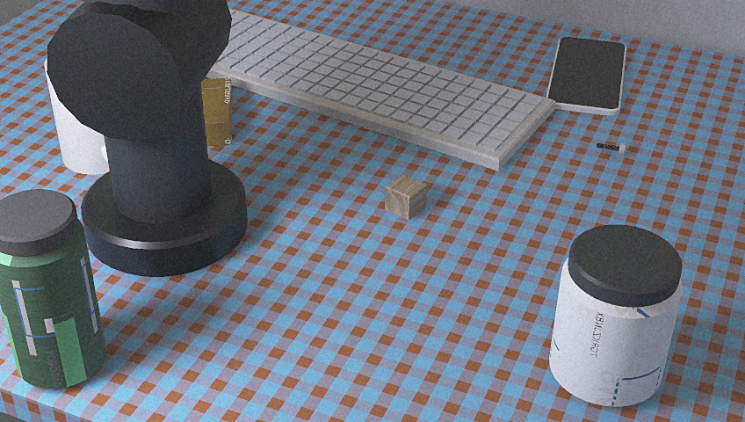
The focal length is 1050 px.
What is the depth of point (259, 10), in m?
1.239
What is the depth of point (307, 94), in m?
1.049
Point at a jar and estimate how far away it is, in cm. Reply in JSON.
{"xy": [48, 290], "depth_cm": 68.0}
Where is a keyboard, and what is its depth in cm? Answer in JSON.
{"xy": [380, 90], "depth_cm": 105.0}
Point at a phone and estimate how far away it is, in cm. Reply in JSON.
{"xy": [588, 76], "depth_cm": 109.7}
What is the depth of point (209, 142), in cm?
99.3
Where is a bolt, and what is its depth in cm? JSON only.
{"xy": [614, 148], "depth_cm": 98.7}
